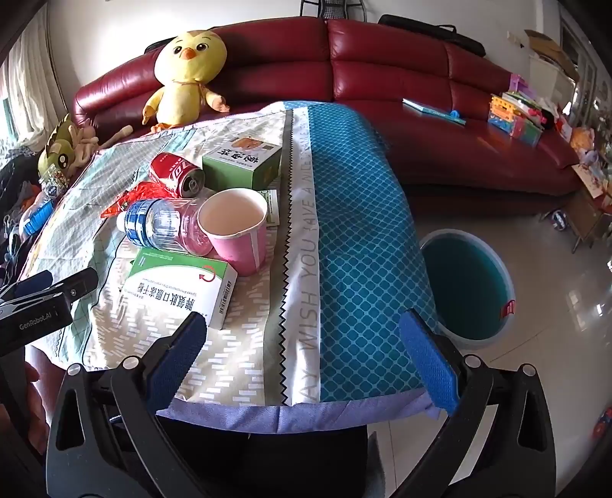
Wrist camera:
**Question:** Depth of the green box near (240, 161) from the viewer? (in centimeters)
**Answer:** 32.1

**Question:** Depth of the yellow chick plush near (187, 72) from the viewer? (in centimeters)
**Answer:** 67.2

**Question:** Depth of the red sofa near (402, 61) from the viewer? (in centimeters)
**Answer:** 87.8

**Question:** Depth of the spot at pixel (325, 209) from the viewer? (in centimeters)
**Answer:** 35.0

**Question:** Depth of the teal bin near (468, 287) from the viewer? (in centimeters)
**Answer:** 42.6

